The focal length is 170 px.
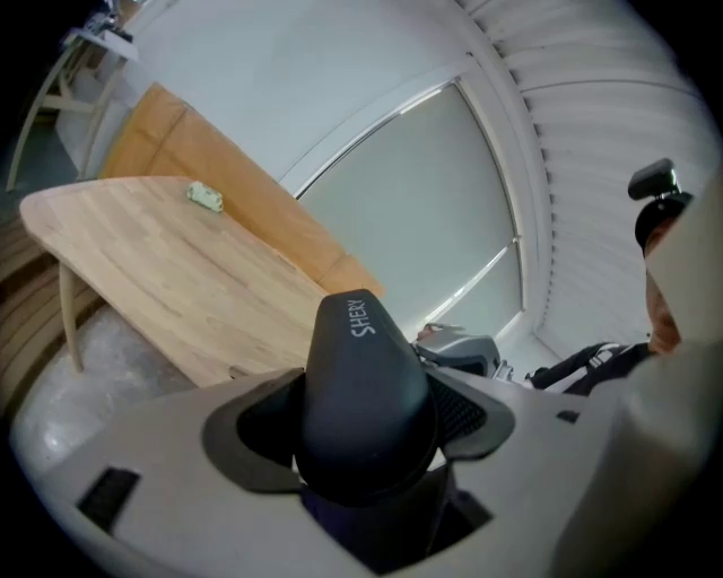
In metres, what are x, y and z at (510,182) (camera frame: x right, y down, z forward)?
(1.411, -1.004, 1.187)

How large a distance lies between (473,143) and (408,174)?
2.385ft

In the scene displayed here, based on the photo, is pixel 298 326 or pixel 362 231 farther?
pixel 362 231

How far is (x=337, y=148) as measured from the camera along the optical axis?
0.747 m

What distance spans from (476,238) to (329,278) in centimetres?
145.8

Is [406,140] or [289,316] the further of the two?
[406,140]

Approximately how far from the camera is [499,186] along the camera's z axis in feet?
4.154

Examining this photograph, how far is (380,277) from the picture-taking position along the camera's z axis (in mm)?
1398

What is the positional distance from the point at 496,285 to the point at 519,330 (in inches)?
68.75

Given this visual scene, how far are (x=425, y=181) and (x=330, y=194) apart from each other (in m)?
0.706

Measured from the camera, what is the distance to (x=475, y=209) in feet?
4.344

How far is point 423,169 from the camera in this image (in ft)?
3.507

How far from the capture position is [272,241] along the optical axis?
32.32 inches

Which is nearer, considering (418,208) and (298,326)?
(298,326)

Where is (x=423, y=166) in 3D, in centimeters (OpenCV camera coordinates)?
(43.4, -87.4, 105.7)

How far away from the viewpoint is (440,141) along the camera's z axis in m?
0.987

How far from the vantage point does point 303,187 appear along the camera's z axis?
0.950 meters
